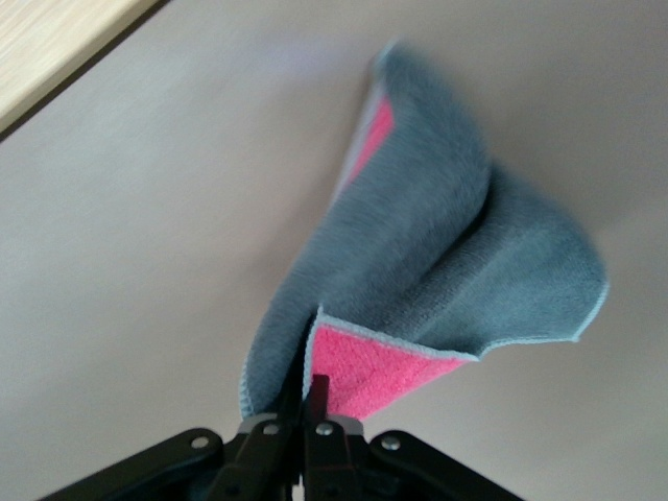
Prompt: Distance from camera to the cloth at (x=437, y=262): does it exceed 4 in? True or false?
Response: True

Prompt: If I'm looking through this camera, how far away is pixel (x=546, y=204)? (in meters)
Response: 0.215 m

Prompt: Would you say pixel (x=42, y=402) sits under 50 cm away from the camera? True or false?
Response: True

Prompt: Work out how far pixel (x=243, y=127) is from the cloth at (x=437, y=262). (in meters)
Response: 0.117 m

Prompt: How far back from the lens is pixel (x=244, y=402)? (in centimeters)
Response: 13.8 cm

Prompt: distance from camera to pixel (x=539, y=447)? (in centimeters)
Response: 30.5 cm

